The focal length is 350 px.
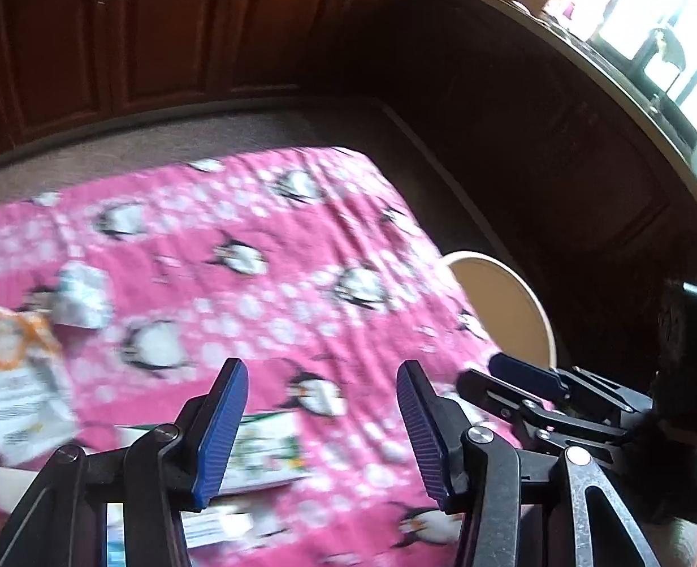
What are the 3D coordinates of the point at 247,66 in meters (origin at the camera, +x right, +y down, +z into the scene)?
(-0.356, -0.804, 1.068)

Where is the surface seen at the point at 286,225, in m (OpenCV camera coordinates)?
(-0.061, -0.058, 0.341)

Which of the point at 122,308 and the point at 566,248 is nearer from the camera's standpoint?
the point at 122,308

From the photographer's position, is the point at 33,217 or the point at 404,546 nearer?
the point at 404,546

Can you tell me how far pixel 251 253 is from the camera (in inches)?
12.29

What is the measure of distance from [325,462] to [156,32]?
1212 millimetres

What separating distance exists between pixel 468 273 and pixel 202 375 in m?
0.46

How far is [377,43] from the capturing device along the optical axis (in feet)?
4.04

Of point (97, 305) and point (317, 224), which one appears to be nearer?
point (97, 305)

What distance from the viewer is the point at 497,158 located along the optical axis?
1.15 m

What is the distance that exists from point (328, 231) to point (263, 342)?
13.7 cm

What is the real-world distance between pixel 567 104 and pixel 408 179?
700 millimetres

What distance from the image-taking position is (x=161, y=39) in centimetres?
79.2

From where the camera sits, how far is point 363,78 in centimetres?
138.4

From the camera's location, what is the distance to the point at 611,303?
2.949ft

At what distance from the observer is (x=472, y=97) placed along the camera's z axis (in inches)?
44.84

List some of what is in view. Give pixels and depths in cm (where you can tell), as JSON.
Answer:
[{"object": "pink penguin cloth", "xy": [270, 232], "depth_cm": 33.0}, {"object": "crumpled white paper", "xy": [82, 296], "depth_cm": 20.5}, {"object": "green-printed carton", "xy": [267, 445], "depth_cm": 20.0}, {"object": "orange-and-white wrapper", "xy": [13, 385]}]

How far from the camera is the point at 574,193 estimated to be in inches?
36.73
